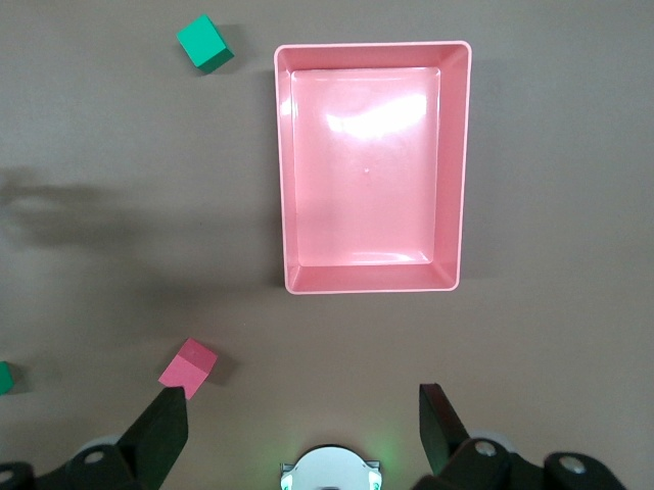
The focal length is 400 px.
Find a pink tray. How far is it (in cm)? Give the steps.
Pixel: (370, 281)
Opposite edges: (372, 44), (377, 291)
Size in pixels = √((377 - 372)² + (291 - 44)²) = 247 px
Real size ≈ 32.4 cm
Depth = focal length · real size / size in pixels = 400 · 32.4 / 247 = 52.5 cm
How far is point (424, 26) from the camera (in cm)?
55.8
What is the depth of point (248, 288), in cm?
65.6
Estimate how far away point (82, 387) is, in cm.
70.5
